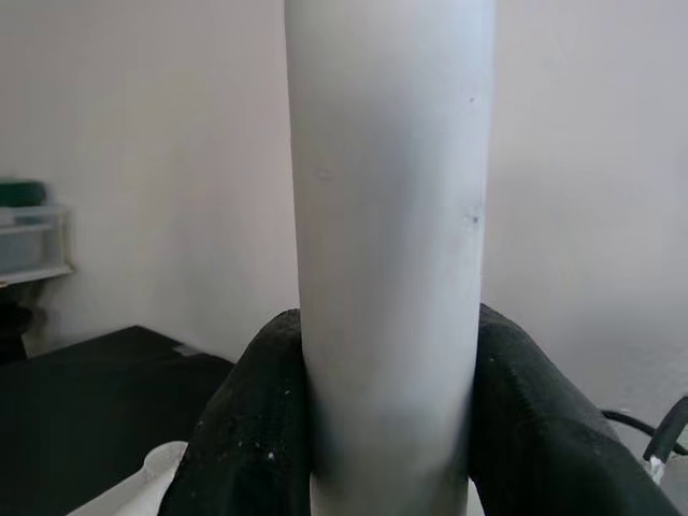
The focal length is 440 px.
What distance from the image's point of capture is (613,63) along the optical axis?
0.447 metres

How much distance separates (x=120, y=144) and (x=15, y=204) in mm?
278

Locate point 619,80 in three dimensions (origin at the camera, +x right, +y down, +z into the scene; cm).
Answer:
(27.4, -18.2, 44.7)

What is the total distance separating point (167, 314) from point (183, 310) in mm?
41

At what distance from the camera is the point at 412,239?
60 millimetres

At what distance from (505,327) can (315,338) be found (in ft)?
0.107

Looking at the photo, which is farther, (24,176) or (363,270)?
(24,176)

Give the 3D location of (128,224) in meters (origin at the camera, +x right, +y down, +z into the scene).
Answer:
(-0.409, -0.064, 0.811)

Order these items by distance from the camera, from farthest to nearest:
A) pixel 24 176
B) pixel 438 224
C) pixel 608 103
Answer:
pixel 24 176, pixel 608 103, pixel 438 224

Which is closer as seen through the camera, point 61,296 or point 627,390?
point 627,390

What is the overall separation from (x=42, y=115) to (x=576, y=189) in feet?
3.114

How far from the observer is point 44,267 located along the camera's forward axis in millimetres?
925

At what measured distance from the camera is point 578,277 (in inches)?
19.39

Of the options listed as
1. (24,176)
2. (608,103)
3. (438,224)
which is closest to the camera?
(438,224)

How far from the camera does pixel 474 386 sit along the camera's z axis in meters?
0.073

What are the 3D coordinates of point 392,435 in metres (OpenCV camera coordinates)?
(0.007, 0.027, 0.067)

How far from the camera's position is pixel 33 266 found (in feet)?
3.025

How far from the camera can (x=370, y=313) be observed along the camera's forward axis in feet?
0.206

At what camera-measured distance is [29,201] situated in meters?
0.890

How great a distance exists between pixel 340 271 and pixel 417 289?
11mm

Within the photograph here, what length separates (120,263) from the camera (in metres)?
0.836

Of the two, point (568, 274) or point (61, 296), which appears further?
point (61, 296)

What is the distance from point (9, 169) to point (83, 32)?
13.89 inches
